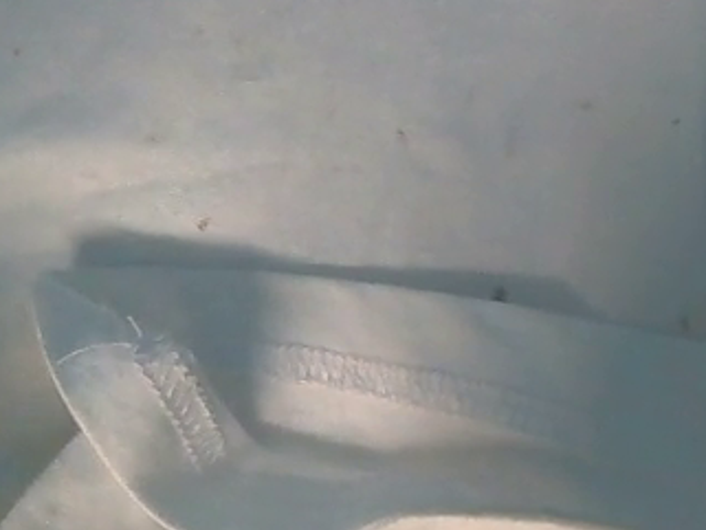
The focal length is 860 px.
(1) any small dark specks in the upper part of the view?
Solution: Yes, a few scattered ones.
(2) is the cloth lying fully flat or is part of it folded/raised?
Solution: Part of it is folded over, with a raised edge casting a shadow.
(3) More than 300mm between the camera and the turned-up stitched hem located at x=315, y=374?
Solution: no
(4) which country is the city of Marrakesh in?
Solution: Morocco
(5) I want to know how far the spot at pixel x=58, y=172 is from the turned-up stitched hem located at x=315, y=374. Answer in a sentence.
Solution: A string stretched from the spot at pixel x=58, y=172 to the turned-up stitched hem located at x=315, y=374 would measure 70mm.
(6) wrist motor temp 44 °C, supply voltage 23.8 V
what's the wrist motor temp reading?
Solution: 44 °C
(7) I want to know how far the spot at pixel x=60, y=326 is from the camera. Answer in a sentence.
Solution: The distance from the camera to the spot at pixel x=60, y=326 is 165mm.
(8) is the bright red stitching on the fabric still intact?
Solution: The stitching isn't red, it's a pale whitish colour like the cloth.
